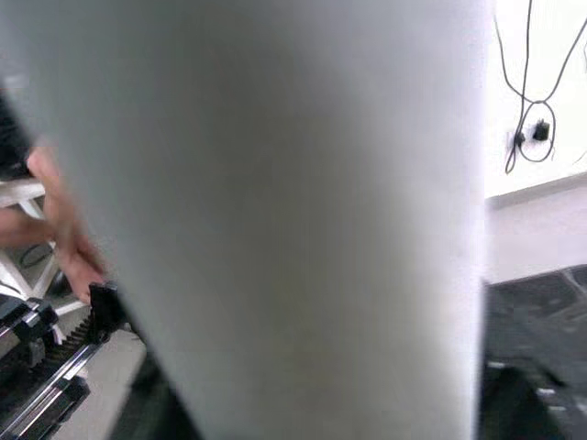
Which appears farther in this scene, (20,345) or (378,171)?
(20,345)

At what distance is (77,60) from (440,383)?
0.232 feet

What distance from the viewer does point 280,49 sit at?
41 millimetres

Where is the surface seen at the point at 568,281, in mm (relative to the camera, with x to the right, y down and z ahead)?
(165, 42, 225)

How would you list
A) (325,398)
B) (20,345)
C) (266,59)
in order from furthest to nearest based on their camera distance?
1. (20,345)
2. (325,398)
3. (266,59)

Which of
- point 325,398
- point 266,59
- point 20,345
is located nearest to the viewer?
point 266,59

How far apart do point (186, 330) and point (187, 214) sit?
0.068 ft

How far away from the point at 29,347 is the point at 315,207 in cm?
12.5

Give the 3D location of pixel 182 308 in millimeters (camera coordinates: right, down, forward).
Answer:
(-17, 14, 56)

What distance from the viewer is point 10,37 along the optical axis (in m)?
0.042

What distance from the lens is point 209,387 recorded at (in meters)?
0.063

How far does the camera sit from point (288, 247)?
0.049m

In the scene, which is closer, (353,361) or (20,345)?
(353,361)

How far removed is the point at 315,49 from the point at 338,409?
56mm

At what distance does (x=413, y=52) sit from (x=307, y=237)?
2.5 centimetres

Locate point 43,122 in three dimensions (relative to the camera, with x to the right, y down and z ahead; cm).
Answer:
(-3.2, -1.1, 4.7)

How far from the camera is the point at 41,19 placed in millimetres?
40

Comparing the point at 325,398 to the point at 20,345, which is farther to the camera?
the point at 20,345

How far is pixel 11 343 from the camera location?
4.53 inches

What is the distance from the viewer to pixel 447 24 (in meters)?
0.040

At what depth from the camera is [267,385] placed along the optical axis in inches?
2.37

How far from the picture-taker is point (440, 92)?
44mm
